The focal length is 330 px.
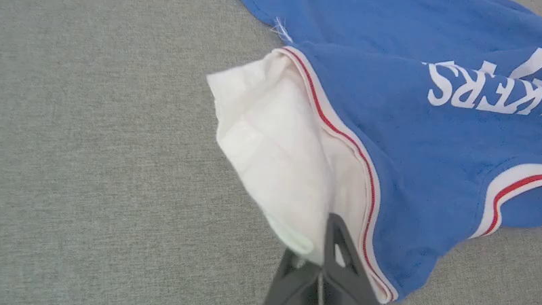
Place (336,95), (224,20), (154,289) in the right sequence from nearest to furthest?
(154,289) < (336,95) < (224,20)

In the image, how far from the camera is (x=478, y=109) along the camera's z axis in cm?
23.8

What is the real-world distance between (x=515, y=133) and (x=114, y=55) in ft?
1.007

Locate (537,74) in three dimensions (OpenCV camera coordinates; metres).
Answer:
(0.234, -0.071, 0.264)

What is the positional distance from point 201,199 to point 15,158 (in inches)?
4.25

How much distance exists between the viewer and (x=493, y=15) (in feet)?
0.968

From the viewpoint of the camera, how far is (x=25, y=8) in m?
0.275

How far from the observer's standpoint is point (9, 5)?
276mm

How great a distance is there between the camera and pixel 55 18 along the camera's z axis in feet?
0.889

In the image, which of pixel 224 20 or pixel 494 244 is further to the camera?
pixel 224 20

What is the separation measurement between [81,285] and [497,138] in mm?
294

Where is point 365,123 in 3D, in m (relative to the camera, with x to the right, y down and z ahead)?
(0.064, -0.020, 0.227)

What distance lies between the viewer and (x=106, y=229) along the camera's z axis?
203 millimetres

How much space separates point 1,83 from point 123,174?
0.103 m

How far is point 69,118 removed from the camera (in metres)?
0.231

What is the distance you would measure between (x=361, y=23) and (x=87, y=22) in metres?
0.208

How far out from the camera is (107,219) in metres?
0.205

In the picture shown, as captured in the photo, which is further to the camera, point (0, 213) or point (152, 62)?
point (152, 62)

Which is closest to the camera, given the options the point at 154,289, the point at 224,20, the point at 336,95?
the point at 154,289

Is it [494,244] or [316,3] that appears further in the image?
[316,3]

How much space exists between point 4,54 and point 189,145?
0.460 feet

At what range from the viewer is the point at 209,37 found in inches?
10.66

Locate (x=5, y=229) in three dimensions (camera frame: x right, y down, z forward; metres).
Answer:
(-0.142, 0.042, 0.202)
